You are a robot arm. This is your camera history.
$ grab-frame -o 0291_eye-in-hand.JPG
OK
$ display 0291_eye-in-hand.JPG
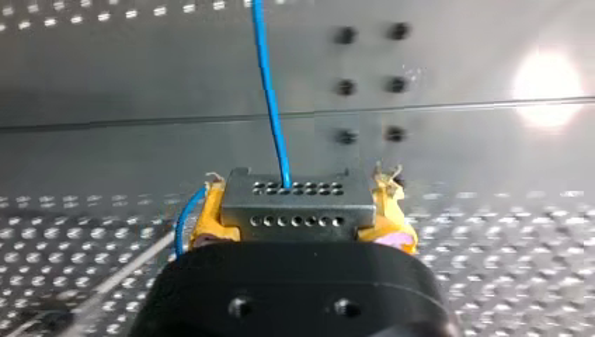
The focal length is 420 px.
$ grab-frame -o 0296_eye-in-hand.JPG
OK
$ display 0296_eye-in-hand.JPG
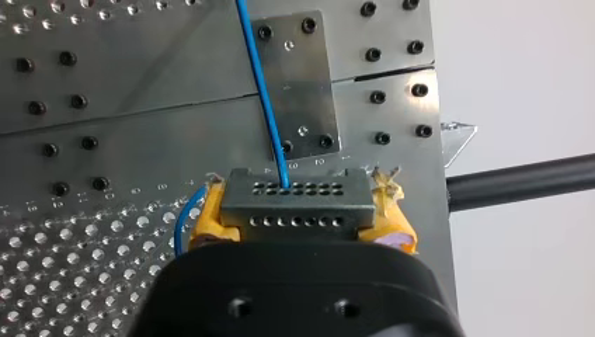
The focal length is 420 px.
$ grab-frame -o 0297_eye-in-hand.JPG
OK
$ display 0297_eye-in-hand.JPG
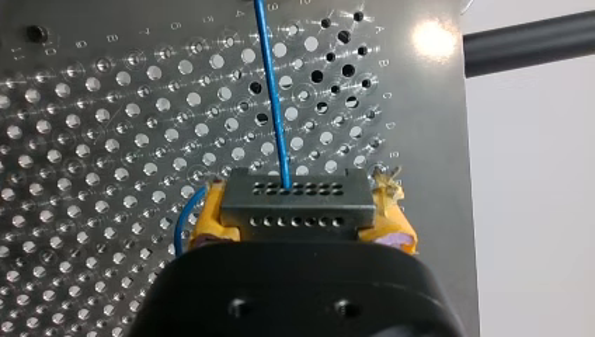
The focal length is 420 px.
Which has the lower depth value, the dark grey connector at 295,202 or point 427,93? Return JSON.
{"result": "dark grey connector at 295,202"}
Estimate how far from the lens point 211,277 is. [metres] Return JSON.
{"result_m": 0.083}
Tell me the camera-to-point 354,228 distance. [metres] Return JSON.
{"result_m": 0.123}
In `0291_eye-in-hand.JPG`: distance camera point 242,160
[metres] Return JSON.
{"result_m": 0.307}
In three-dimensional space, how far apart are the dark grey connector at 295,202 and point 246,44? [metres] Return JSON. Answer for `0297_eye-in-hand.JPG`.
{"result_m": 0.194}
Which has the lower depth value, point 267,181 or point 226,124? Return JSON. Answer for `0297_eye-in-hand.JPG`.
{"result": "point 267,181"}
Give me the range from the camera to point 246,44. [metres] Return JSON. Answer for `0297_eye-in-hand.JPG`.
{"result_m": 0.285}
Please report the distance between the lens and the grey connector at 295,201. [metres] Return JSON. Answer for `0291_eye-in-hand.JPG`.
{"result_m": 0.121}
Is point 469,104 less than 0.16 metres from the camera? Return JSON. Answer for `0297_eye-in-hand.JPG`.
{"result": false}
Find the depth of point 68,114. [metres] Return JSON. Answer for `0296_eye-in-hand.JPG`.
{"result_m": 0.330}
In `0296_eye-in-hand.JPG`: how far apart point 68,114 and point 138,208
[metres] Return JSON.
{"result_m": 0.090}
